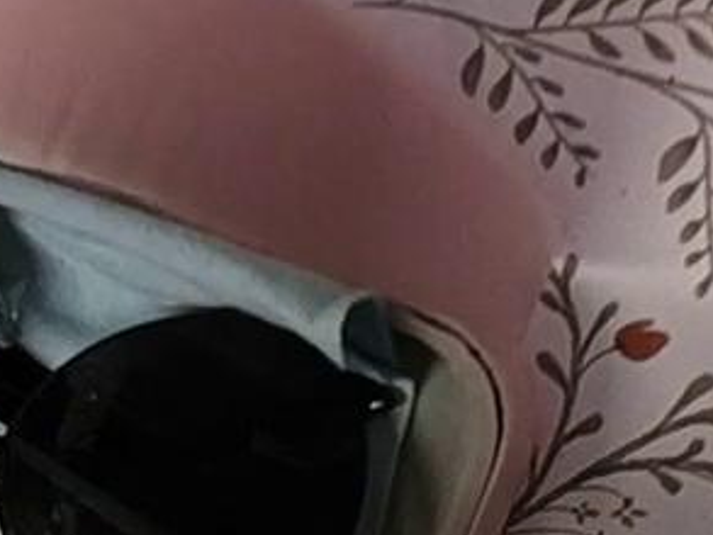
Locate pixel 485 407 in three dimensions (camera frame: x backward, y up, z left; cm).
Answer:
(-9.6, -1.6, -1.5)

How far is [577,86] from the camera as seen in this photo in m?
0.109

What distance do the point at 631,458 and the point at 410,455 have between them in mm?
29

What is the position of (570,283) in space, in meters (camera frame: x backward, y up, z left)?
(-0.108, -0.002, -0.028)

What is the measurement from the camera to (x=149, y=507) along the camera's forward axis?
0.109 m

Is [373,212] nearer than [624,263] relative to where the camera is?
Yes

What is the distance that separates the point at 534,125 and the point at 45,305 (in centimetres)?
9.1

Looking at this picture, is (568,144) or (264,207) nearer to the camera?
(264,207)

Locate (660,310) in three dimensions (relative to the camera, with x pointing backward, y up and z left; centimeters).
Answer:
(-10.2, -0.5, -3.9)

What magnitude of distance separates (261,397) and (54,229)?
0.172 ft

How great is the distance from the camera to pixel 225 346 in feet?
0.382

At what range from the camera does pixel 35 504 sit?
0.116 meters

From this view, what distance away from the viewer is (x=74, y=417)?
0.117 meters

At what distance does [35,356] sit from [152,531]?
5.2cm

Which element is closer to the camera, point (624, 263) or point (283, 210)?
point (283, 210)

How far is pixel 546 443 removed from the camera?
0.108 meters

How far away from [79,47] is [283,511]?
81mm

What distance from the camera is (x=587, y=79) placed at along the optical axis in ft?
0.354

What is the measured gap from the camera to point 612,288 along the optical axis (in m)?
0.105

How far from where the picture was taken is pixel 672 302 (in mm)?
101
